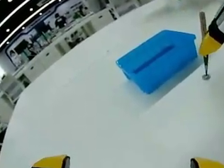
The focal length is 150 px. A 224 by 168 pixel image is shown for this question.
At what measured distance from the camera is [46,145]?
0.35 meters

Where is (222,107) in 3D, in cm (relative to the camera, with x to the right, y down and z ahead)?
(17.0, 3.7, 18.3)

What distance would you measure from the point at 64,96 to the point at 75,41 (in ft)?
13.83

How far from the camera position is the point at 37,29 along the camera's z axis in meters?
4.65

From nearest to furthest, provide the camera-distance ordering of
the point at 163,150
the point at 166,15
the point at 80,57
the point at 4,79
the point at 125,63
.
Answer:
the point at 163,150 → the point at 125,63 → the point at 166,15 → the point at 80,57 → the point at 4,79

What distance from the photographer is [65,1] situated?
4464 millimetres

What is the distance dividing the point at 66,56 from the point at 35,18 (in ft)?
15.65

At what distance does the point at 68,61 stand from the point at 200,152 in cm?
83.1

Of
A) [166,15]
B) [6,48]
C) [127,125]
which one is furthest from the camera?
[6,48]

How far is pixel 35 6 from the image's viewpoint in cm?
428.6

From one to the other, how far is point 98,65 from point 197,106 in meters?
0.40

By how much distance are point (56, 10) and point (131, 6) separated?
322.6cm

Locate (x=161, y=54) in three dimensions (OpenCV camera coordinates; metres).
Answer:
(0.132, -0.078, 0.377)

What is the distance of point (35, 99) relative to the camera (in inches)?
27.26

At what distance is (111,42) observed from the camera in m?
0.70

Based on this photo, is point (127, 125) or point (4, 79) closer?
point (127, 125)

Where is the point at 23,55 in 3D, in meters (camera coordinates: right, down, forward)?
(-3.290, -1.030, 4.782)

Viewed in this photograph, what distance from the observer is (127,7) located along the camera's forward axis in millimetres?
2582

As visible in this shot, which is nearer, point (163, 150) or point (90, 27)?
point (163, 150)

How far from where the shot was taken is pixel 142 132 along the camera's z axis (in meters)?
0.24

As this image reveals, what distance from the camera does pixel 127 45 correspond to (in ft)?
1.86

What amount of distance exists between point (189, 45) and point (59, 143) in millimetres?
378

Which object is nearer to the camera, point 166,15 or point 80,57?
point 166,15
